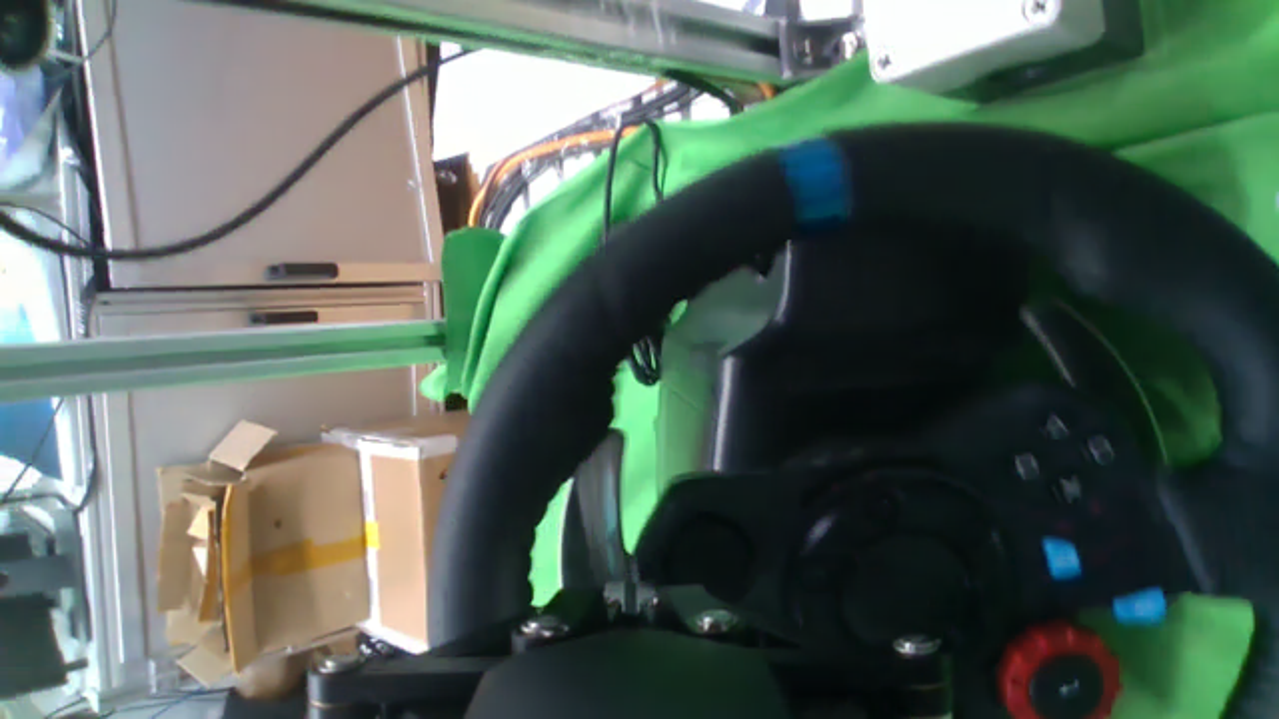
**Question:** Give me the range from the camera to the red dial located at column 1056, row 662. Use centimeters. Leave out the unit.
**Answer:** 26.3

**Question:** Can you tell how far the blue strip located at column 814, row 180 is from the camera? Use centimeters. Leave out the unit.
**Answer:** 23.5

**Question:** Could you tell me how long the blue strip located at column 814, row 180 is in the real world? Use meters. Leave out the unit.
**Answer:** 0.023

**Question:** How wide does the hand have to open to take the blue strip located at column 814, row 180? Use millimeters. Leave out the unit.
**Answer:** 16

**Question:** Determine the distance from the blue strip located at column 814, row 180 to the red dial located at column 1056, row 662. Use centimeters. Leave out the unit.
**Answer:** 15.7

